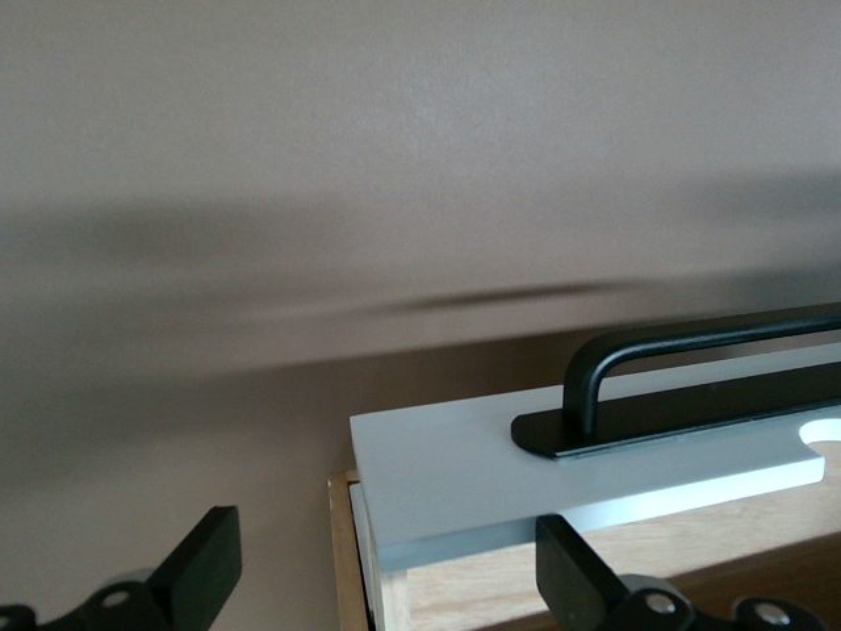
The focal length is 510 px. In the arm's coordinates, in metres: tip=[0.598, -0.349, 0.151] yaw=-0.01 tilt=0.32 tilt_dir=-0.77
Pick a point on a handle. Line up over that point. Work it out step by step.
Handle: at (685, 347)
Spot straight below the gripper: (392, 513)
Error right in the image ≈ 0.113 m
Error up in the image ≈ 0.041 m
Image right, in the arm's axes = (cos(yaw), sin(yaw)) = (cos(-0.01), sin(-0.01)) = (1.000, -0.010)
Image up, in the arm's axes = (-sin(yaw), cos(yaw)) = (0.010, 1.000)
Move = error right · image right + error up · image up = 0.113 · (1.000, -0.010) + 0.041 · (0.010, 1.000) = (0.113, 0.040) m
Goal = tip + move = (0.598, -0.349) + (0.113, 0.040) = (0.711, -0.309) m
Distance to move = √(0.113² + 0.040²) = 0.120 m
Lined up already (within 0.02 m)? 0.120 ≥ 0.02, so no
